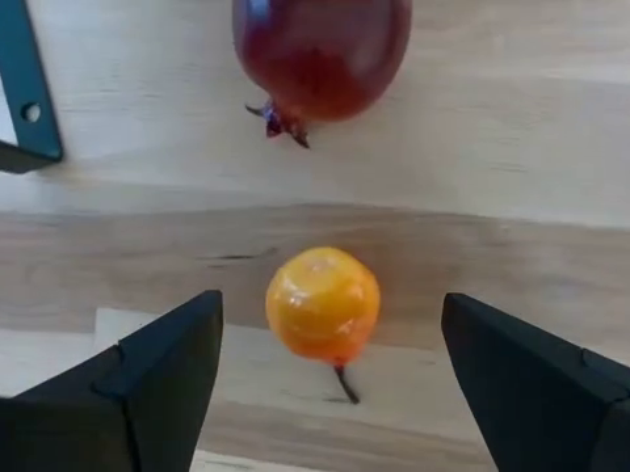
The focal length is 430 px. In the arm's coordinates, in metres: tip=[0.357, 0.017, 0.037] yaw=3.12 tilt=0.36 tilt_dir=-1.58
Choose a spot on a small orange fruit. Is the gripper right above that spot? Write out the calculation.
Small orange fruit: pixel (323, 304)
Going straight down, the gripper lands at: (329, 311)
Error right in the image ≈ -0.002 m
Error up in the image ≈ 0.002 m
Image right, in the arm's axes = (cos(yaw), sin(yaw)) = (cos(3.12), sin(3.12)) = (-1.000, 0.022)
Image up, in the arm's axes = (-sin(yaw), cos(yaw)) = (-0.022, -1.000)
Move = error right × image right + error up × image up = -0.002 × (-1.000, 0.022) + 0.002 × (-0.022, -1.000) = (0.002, -0.002) m
Target = tip + move = (0.357, 0.017) + (0.002, -0.002) = (0.359, 0.015) m
Length of the move = √(0.002² + (-0.002)²) = 0.003 m
Lined up (within 0.02 m)? 0.003 < 0.02, so yes
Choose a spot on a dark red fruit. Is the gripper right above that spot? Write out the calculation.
Dark red fruit: pixel (320, 53)
Going straight down, the gripper lands at: (329, 311)
Error right in the image ≈ -0.002 m
Error up in the image ≈ 0.065 m
Image right, in the arm's axes = (cos(yaw), sin(yaw)) = (cos(3.12), sin(3.12)) = (-1.000, 0.022)
Image up, in the arm's axes = (-sin(yaw), cos(yaw)) = (-0.022, -1.000)
Move = error right × image right + error up × image up = -0.002 × (-1.000, 0.022) + 0.065 × (-0.022, -1.000) = (0.001, -0.065) m
Target = tip + move = (0.357, 0.017) + (0.001, -0.065) = (0.358, -0.048) m
Length of the move = √(0.001² + (-0.065)²) = 0.065 m
Lined up (within 0.02 m)? 0.065 ≥ 0.02, so no
